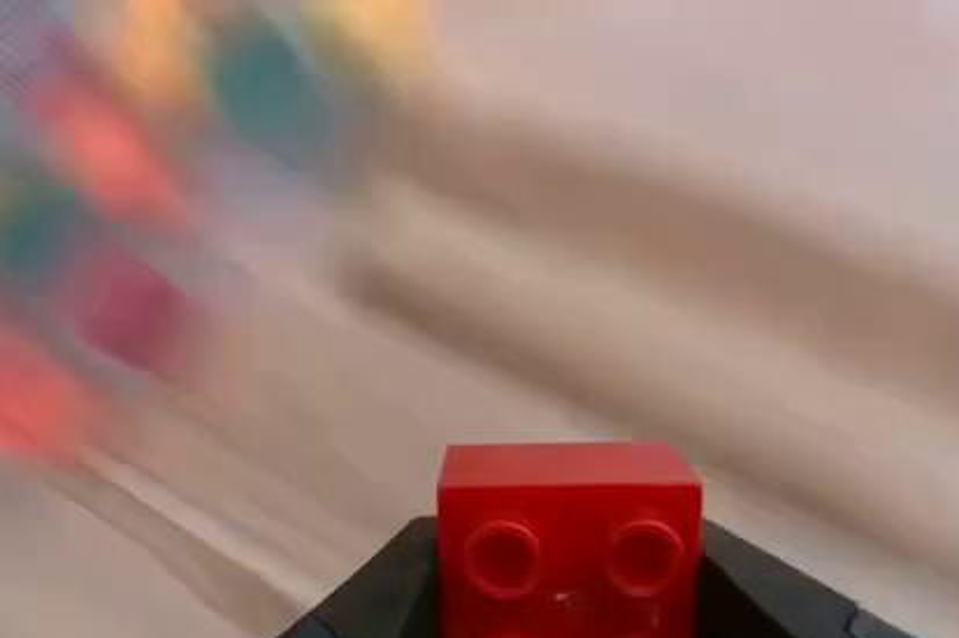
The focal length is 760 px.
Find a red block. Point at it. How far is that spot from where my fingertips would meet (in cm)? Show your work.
Where the fingertips would meet: at (569, 546), depth: about 10.9 cm
Red block: at (567, 518), depth: about 8.6 cm
Ahead = object depth - fingertip depth = 8.6 - 10.9 = -2.3 cm
Right of the fingertips: about -0.2 cm
Down from the fingertips: about -0.7 cm
Straight-line distance = sqrt(ahead^2 + right^2 + down^2) = sqrt((-2.3)^2 + (-0.2)^2 + (-0.7)^2) = 2.4 cm
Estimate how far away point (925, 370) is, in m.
0.21
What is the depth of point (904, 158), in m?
0.22
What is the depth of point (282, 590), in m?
0.23
